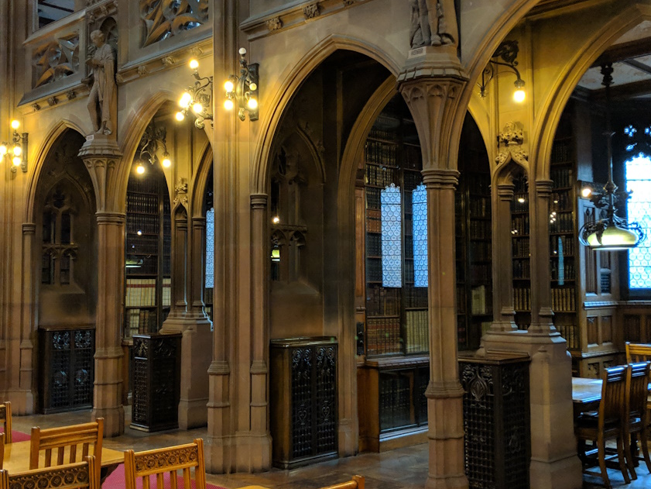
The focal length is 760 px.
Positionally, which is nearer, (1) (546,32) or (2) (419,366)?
(1) (546,32)

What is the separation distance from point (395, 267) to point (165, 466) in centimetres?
634

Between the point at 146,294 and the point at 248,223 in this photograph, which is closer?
the point at 248,223

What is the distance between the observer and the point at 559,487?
19.8 feet

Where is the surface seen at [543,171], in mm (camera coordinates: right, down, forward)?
(1917, -639, 6688)

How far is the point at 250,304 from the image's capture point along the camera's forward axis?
727 centimetres

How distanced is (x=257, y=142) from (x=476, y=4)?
8.42 ft

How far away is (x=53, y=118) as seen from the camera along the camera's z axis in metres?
10.2

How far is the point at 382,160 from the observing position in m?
9.67

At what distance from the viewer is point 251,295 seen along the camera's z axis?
7.28 m

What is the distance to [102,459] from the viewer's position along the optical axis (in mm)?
4278

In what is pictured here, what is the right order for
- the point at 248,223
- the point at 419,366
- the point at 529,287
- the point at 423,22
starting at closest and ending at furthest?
the point at 423,22
the point at 248,223
the point at 419,366
the point at 529,287

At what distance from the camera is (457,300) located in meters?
10.8

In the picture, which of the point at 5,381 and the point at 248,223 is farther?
the point at 5,381

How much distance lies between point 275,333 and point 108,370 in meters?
2.44

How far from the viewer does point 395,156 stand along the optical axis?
985 centimetres

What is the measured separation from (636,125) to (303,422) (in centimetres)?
653

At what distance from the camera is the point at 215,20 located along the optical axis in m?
7.43

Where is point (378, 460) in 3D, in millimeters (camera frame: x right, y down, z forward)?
(526, 2155, 7605)

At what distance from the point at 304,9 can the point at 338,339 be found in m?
3.30

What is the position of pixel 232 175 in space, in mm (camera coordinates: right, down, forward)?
(-889, -660, 7331)

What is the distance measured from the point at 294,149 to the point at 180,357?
3242mm

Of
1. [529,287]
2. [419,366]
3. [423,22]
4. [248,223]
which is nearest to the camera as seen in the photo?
[423,22]
